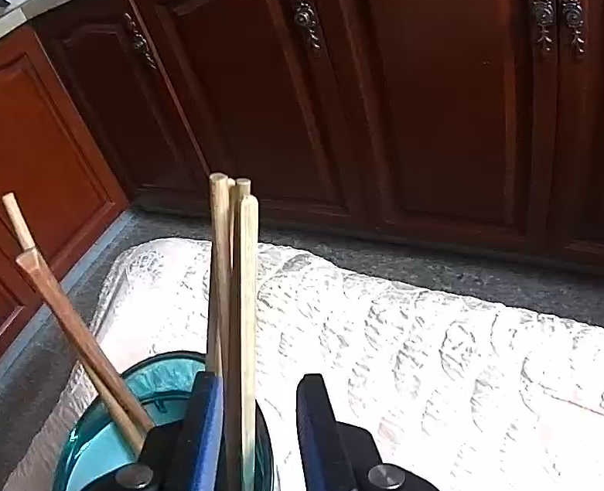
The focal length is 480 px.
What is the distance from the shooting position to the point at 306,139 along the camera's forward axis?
3.268ft

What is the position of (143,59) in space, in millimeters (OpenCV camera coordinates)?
(-355, -432, 988)

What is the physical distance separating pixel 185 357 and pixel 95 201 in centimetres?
129.1

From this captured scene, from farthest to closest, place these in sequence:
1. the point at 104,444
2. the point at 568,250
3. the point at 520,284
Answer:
the point at 520,284, the point at 568,250, the point at 104,444

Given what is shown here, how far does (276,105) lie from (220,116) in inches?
6.22

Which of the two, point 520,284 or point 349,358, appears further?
point 520,284

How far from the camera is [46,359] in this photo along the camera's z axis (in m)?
1.18

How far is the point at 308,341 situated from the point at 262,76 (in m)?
0.72

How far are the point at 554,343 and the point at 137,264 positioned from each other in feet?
1.19

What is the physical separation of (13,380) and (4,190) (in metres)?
0.55

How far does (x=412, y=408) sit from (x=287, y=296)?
0.398 ft

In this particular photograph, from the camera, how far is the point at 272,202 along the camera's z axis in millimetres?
1197

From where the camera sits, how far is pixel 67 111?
119.6 cm

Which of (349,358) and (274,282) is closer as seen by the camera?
(349,358)

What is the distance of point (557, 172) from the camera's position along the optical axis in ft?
2.54

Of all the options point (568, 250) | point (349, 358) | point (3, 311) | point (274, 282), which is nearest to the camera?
point (349, 358)

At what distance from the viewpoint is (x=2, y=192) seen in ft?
3.47

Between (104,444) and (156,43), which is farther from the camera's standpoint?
(156,43)

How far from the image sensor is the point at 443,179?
917mm

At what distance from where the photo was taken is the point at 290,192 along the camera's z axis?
3.747 feet

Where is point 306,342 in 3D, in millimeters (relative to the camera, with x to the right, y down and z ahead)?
(4, 68, 331)

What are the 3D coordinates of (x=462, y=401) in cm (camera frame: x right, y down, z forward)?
(10.3, 9.8, 27.9)

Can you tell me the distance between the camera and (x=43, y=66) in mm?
1093
